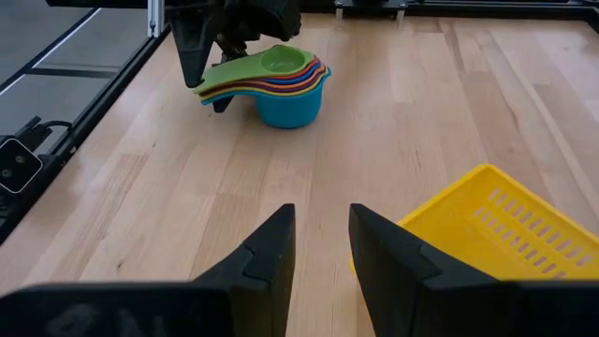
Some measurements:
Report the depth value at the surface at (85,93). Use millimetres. Around 1729 millimetres.
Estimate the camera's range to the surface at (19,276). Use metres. Around 0.247 metres.
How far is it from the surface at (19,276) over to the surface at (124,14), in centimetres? Approximately 274.7 centimetres.
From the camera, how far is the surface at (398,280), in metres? The surface at (398,280) sits about 0.069 metres away.
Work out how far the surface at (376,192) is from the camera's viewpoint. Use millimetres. About 295 millimetres.
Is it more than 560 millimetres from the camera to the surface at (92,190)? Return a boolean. False
